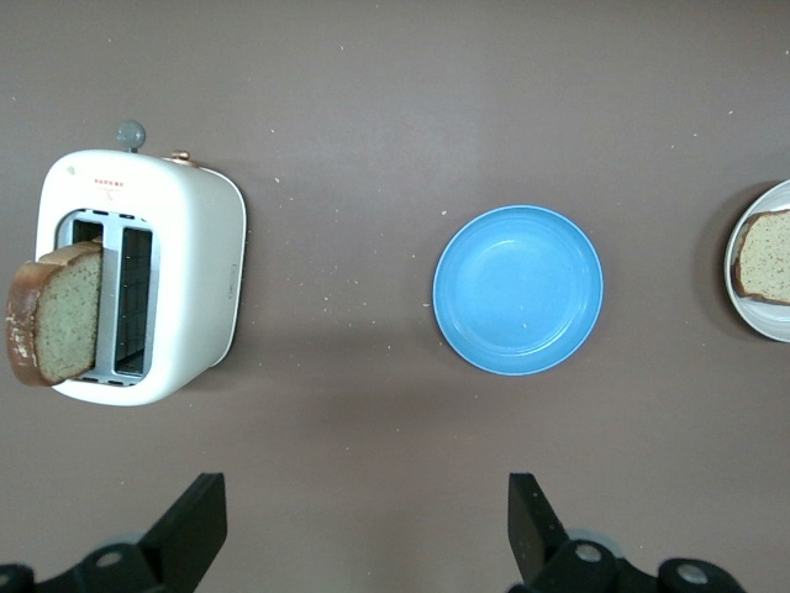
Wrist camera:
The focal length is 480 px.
Q1. width of the blue plate?
Options: 198 mm | 103 mm
A1. 198 mm

Q2. distance from the toaster at 168,216 to the bread slice at 53,295?
Options: 103 mm | 172 mm
A2. 103 mm

Q3. Which is further into the scene, the bread slice at 53,295 or the blue plate?
Options: the blue plate | the bread slice
A3. the blue plate

